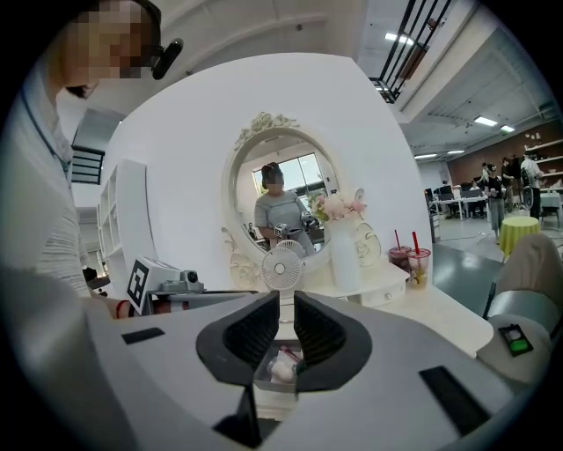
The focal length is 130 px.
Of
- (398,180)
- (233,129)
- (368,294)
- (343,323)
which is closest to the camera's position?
(343,323)

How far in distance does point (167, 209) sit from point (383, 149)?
1.27m

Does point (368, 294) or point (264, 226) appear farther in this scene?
point (264, 226)

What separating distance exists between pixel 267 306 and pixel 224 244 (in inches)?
23.12

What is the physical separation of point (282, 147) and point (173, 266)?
100.9cm

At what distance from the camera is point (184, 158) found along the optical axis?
0.66 meters

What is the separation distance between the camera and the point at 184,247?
0.69 metres

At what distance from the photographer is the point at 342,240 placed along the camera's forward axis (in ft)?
1.28

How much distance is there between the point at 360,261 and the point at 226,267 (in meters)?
0.61

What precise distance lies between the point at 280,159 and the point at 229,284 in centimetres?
66.8

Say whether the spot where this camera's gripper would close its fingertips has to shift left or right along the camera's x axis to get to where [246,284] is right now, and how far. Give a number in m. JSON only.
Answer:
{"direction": "left", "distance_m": 0.166}

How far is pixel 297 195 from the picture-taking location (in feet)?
1.89

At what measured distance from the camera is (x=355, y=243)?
0.47 meters

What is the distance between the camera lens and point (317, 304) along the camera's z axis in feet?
0.26

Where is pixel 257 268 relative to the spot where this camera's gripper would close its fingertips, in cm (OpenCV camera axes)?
(-11.0, 13.1, 45.6)

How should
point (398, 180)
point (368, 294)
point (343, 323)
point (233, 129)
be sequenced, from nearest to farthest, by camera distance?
point (343, 323)
point (368, 294)
point (398, 180)
point (233, 129)

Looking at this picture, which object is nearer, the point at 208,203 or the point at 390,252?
the point at 390,252

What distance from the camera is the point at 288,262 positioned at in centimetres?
45.5

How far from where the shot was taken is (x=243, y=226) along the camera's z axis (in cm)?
59.2

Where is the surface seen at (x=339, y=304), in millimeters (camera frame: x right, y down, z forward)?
(38, 52, 78)

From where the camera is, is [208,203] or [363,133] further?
[208,203]

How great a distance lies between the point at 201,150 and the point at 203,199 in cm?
29.2

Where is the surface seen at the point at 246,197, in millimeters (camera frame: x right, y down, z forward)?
(-176, -137, 609)

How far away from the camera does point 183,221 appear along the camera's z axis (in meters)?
0.68

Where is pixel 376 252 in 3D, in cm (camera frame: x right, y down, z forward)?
(36.5, 10.1, 45.3)

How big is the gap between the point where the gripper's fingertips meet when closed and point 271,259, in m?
0.37

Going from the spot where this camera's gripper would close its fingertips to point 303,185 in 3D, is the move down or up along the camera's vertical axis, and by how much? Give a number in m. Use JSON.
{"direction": "up", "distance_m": 0.233}
